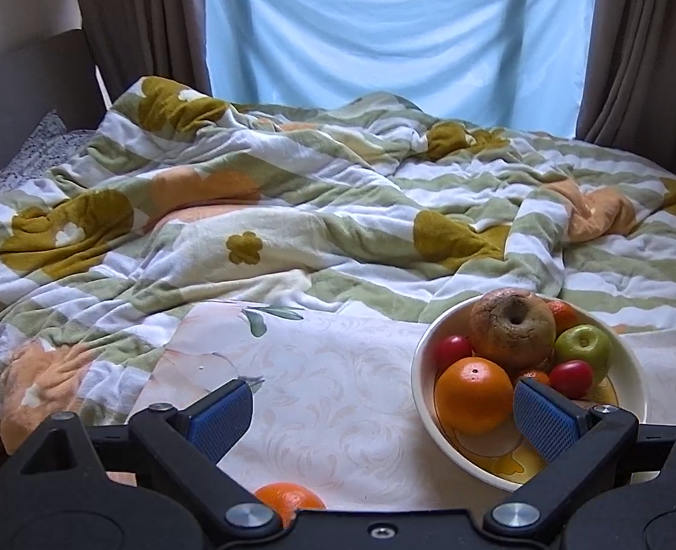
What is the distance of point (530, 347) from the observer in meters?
0.320

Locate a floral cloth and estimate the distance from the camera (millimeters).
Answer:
(335, 393), 366 millimeters

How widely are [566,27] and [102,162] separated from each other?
4.708 ft

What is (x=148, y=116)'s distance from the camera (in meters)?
1.019

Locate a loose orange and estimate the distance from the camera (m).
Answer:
[286,499], 0.255 m

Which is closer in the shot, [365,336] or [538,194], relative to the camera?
[365,336]

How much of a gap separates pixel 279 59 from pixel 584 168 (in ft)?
3.497

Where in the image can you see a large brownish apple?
(510, 328)

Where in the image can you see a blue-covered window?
(395, 22)

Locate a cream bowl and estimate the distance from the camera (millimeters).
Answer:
(633, 375), 315 millimeters

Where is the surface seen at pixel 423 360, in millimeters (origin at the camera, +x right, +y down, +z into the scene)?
(66, 67, 344)

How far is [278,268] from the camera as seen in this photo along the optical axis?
776mm

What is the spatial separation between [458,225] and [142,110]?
824 millimetres

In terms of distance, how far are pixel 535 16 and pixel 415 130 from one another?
61.7 cm

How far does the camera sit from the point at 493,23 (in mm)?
1239

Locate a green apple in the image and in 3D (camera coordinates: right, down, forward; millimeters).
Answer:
(583, 347), at (194, 58, 320)

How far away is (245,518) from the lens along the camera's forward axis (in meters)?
0.061

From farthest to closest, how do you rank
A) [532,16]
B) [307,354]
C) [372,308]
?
[532,16] > [372,308] > [307,354]

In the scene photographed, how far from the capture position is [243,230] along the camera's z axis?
797mm

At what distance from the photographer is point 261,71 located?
4.914 ft

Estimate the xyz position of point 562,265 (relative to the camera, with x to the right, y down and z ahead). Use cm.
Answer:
(40.0, -1.7, 74.0)

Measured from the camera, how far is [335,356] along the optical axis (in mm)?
395

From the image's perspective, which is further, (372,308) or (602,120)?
(602,120)
